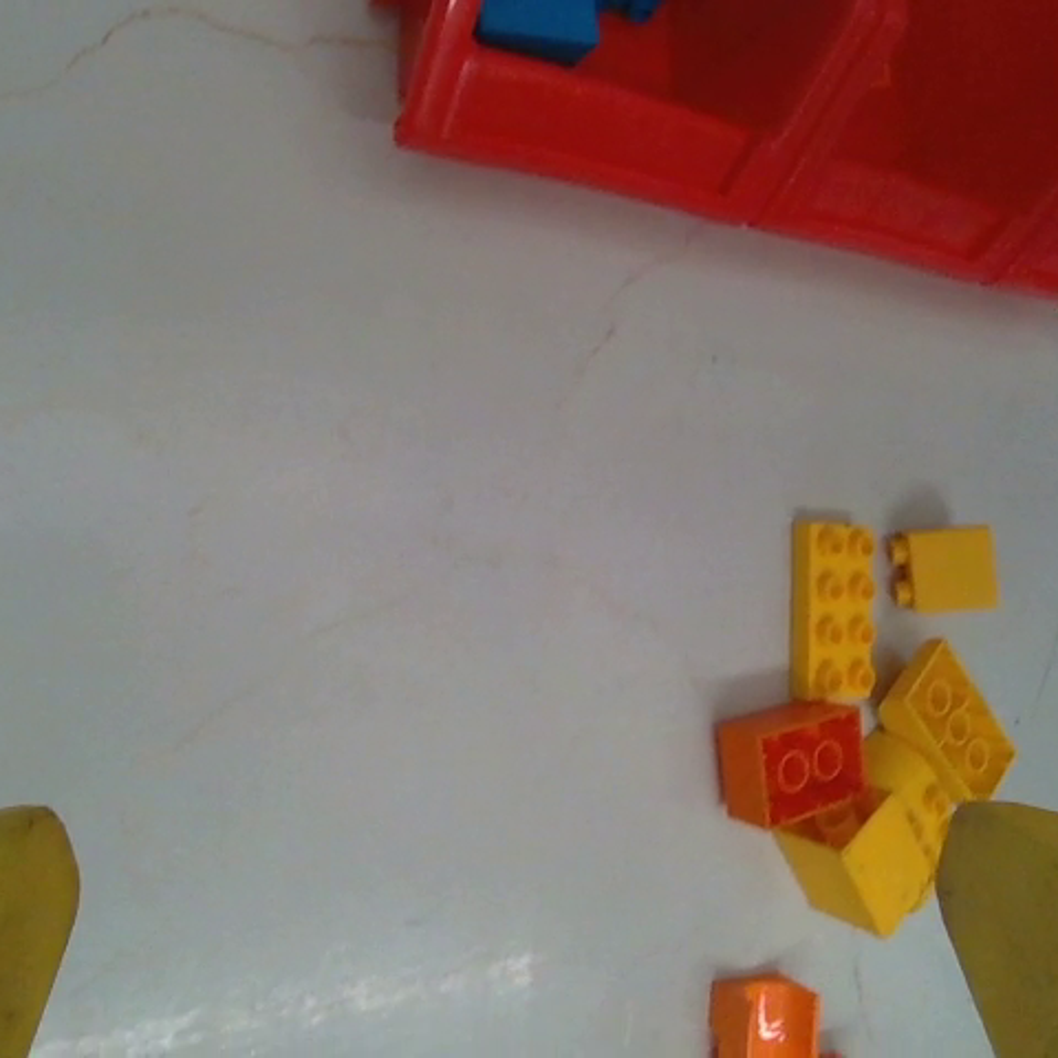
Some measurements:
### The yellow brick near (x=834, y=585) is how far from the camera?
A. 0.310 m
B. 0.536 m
A

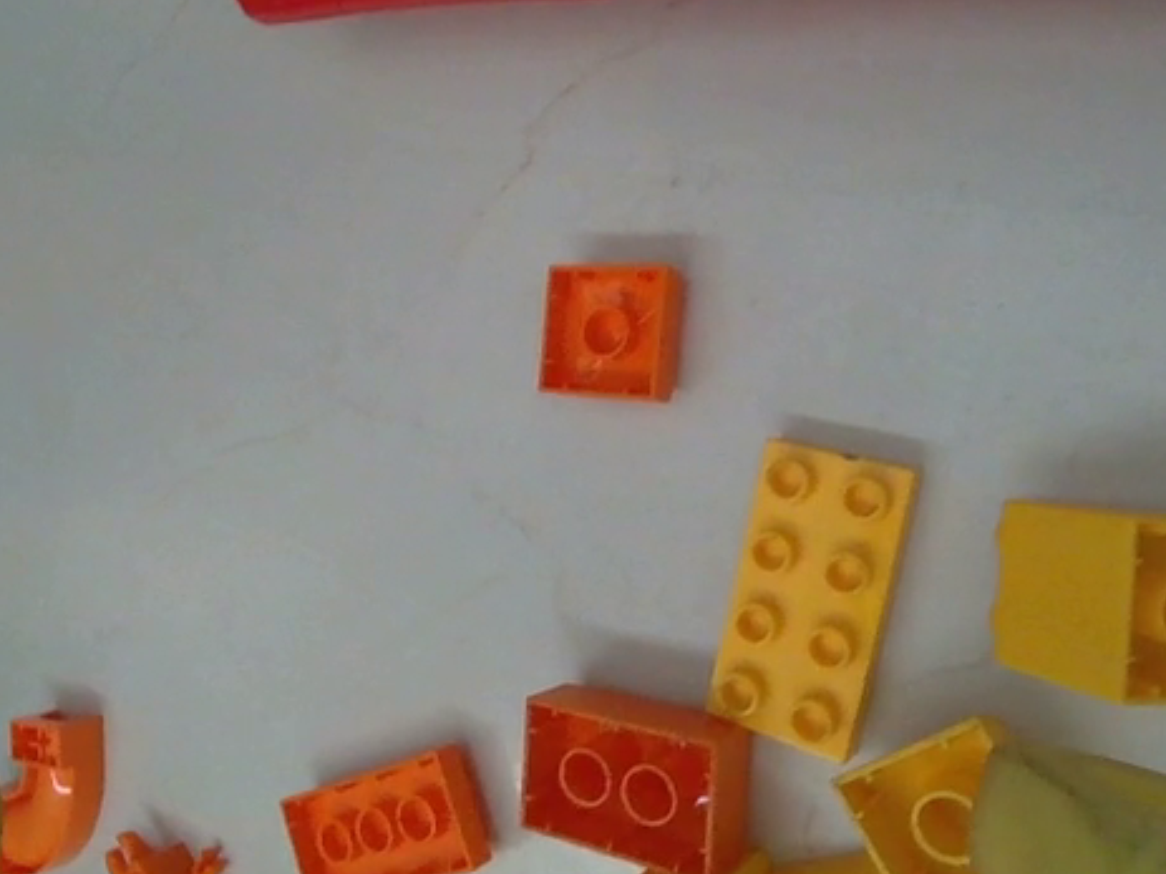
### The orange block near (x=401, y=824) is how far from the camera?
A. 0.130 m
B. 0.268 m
B

